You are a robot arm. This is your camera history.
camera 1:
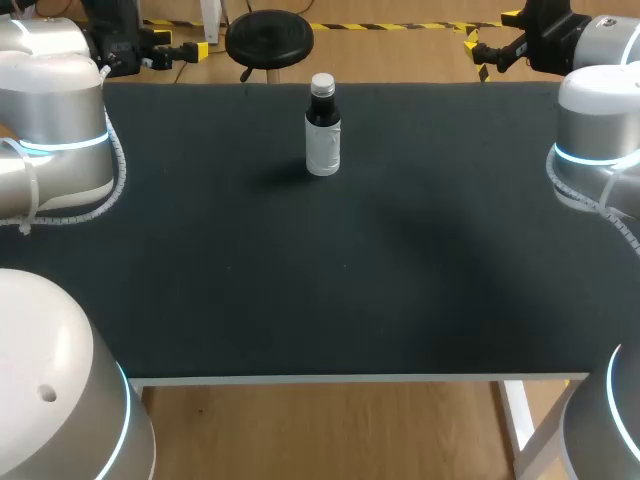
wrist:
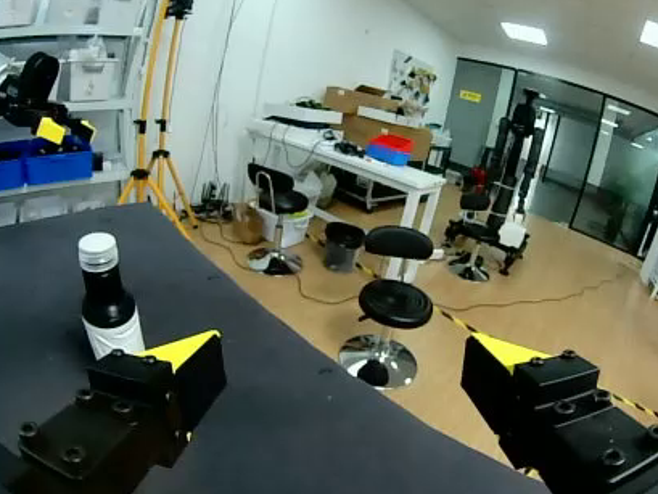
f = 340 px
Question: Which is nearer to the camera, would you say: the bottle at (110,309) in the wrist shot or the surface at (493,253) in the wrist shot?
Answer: the bottle at (110,309) in the wrist shot

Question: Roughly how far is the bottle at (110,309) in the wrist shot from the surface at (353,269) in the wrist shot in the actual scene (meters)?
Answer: 2.00 meters

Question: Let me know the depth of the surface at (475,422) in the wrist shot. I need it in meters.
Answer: 1.20 meters

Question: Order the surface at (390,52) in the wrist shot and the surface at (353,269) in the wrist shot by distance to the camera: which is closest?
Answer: the surface at (353,269) in the wrist shot

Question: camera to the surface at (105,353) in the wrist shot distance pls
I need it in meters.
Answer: 0.28 meters

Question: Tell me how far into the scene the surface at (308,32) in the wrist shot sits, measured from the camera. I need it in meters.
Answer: 2.48 meters

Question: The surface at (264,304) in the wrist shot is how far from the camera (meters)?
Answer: 1.77 meters

